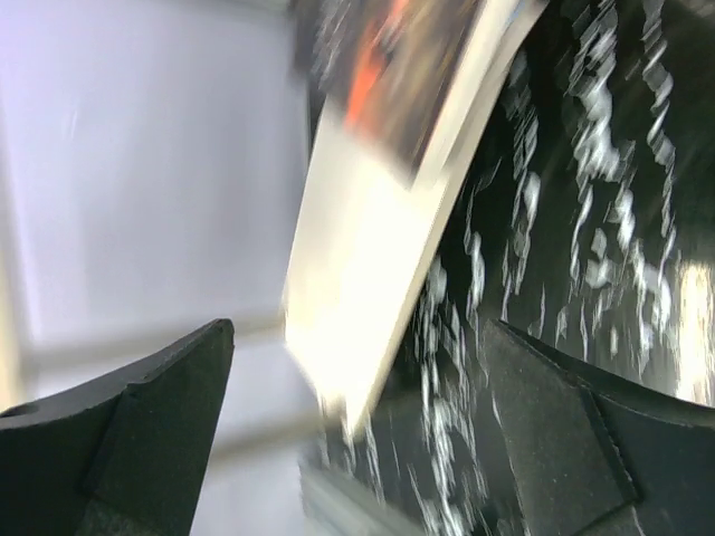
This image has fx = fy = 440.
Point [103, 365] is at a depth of 45 centimetres.
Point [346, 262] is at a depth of 45 centimetres.
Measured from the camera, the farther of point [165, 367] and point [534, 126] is point [534, 126].
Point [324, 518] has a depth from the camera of 68 centimetres.
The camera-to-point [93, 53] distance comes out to 53 centimetres.
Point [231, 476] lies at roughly 67 centimetres from the camera.
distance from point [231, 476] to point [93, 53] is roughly 61 centimetres
